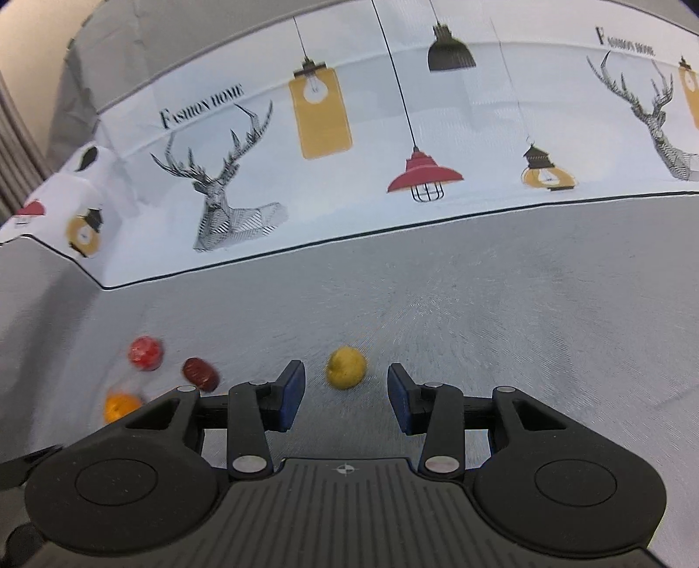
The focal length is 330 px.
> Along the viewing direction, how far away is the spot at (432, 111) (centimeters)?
31.9 cm
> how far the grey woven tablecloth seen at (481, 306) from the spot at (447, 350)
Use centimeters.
4.2 cm
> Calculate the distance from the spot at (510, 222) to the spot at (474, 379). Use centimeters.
15.3 cm
